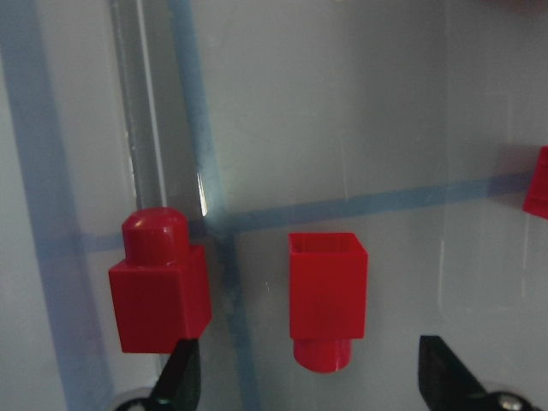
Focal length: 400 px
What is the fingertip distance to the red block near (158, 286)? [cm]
Approx. 6.5 cm.

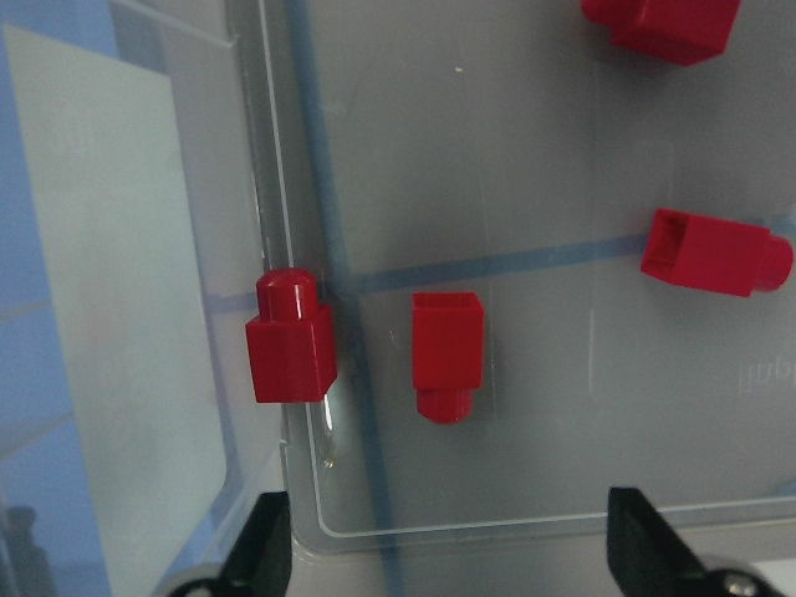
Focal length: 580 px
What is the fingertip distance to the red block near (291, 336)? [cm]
Approx. 11.5 cm.

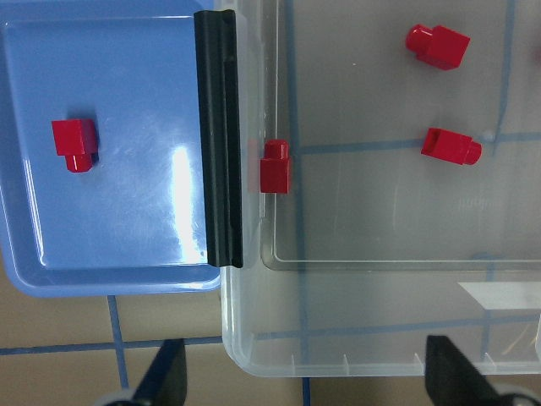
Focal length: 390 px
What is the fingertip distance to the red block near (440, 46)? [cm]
Approx. 36.3 cm.

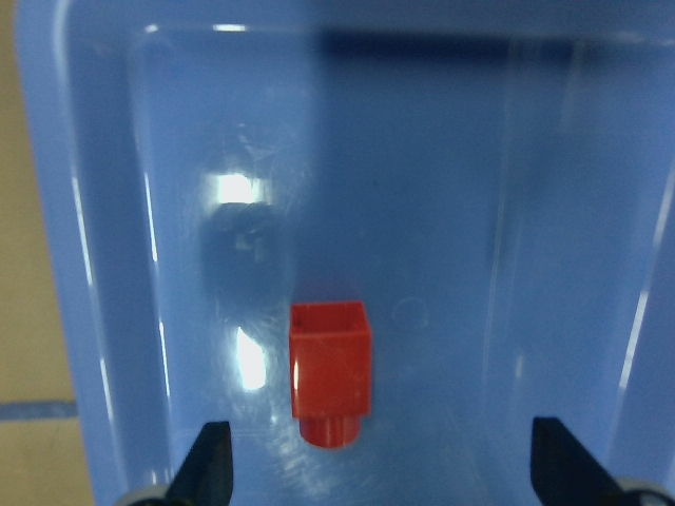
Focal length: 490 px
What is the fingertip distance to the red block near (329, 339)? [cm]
Approx. 4.0 cm.

